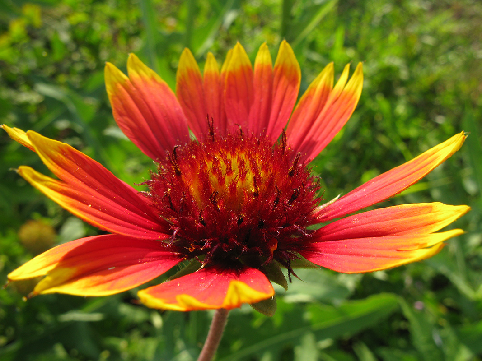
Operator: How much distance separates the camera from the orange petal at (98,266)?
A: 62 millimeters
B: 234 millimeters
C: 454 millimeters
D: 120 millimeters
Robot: A
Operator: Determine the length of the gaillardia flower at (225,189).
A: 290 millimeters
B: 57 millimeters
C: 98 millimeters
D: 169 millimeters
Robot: B
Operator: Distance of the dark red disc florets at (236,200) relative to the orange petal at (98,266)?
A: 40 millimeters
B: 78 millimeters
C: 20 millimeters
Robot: C
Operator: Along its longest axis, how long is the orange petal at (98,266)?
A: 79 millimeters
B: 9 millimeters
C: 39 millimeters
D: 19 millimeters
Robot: D
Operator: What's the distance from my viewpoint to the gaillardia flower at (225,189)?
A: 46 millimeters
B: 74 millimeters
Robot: B
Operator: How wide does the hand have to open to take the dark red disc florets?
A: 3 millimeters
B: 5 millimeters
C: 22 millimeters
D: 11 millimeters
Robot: C
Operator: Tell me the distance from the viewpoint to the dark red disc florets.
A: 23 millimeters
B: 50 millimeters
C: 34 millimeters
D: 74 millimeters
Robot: D
